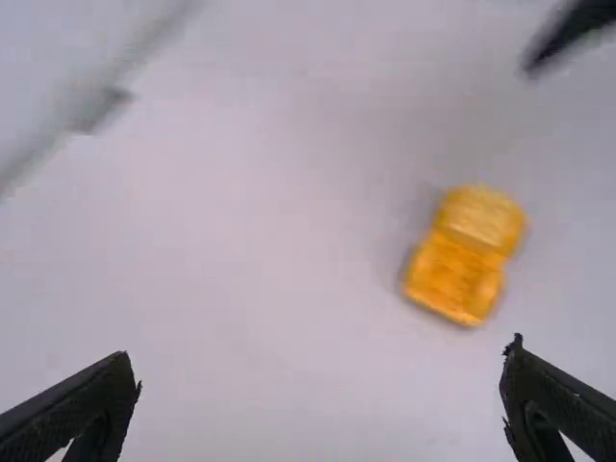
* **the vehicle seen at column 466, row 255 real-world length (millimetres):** 93
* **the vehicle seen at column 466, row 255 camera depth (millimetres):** 252
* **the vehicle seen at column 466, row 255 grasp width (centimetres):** 5
